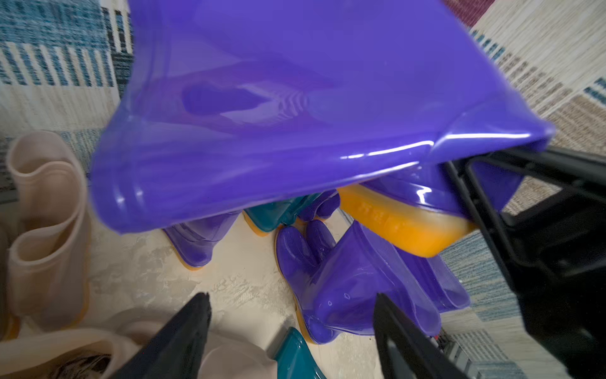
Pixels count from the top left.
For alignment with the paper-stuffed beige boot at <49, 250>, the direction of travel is left.
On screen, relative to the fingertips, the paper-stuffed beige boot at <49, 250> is higher.
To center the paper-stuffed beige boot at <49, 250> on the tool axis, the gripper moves 0.208 metres to the left and 0.041 metres down.
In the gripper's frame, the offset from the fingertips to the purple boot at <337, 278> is 0.073 metres to the right, 0.196 metres down and 0.181 metres forward.
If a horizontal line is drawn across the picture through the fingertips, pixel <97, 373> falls below it.
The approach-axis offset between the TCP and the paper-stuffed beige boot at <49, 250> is 0.075 metres.
